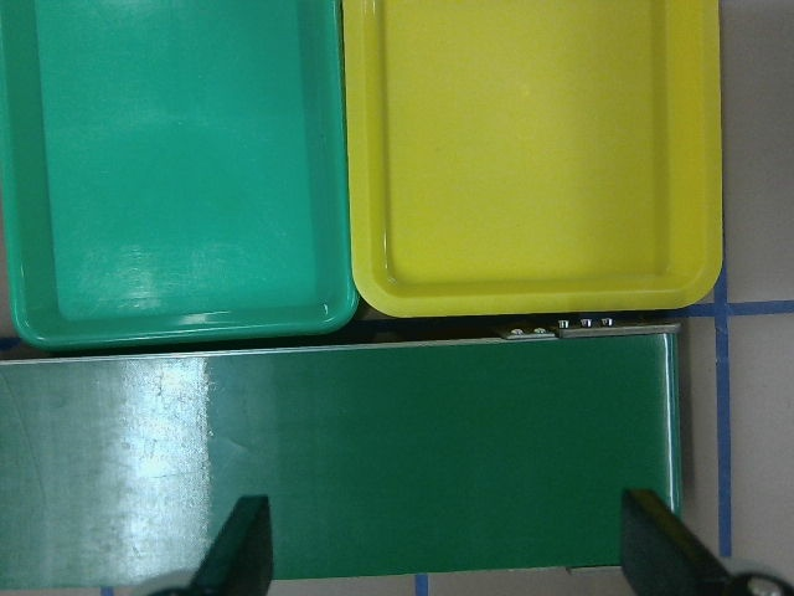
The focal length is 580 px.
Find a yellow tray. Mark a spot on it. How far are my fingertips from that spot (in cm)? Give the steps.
Where the fingertips would meet: pixel (442, 505), depth ~ 16.0 cm
Yellow tray: pixel (534, 139), depth ~ 43.4 cm
Forward = object depth - fingertip depth = 43.4 - 16.0 = 27.4 cm
Right of the fingertips ~ 8.9 cm
Down from the fingertips ~ -17.7 cm
Total distance = sqrt(forward**2 + right**2 + down**2) = sqrt(27.4**2 + 8.9**2 + (-17.7)**2) = 33.8 cm
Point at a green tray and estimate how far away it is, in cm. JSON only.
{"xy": [175, 167], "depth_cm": 43.5}
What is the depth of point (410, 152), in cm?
43.5
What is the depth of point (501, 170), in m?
0.435
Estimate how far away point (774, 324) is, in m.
0.442
